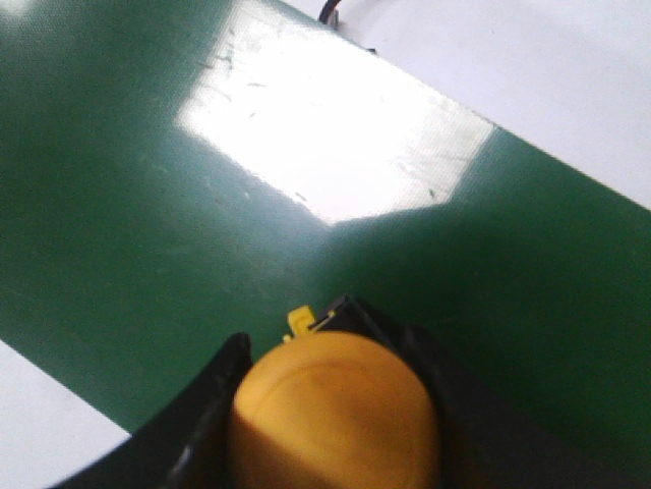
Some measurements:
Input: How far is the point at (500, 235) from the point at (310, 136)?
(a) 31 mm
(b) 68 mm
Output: b
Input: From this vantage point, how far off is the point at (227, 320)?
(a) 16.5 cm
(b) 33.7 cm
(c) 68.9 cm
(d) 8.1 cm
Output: a
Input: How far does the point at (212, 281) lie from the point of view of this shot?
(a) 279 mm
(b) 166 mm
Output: b
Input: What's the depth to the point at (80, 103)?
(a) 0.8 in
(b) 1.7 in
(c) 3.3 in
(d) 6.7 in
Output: d
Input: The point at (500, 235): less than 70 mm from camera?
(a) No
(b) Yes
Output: a
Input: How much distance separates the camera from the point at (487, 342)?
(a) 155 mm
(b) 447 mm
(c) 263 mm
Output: a
